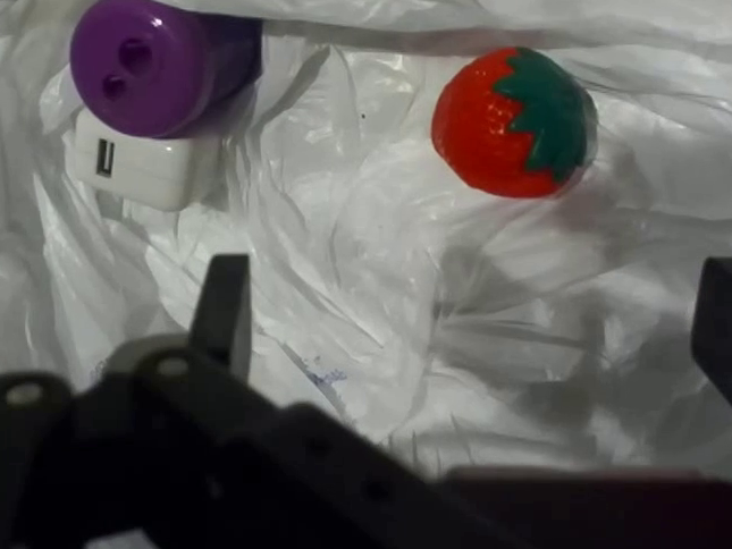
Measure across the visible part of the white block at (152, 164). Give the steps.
Real size ≈ 5.3 cm
Edges: (67, 148), (217, 177)
Apparent size = sqrt((217 - 67)^2 + (177 - 148)^2) = 153 px
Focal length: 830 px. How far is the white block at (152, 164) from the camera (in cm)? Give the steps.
Depth = focal length * real size / apparent size = 830 * 5.3 / 153 = 28.8 cm
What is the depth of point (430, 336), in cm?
30.6
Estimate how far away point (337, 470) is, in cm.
8.8
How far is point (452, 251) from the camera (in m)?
0.29
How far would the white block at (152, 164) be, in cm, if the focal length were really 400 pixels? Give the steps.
Depth = focal length * real size / apparent size = 400 * 5.3 / 153 = 13.9 cm
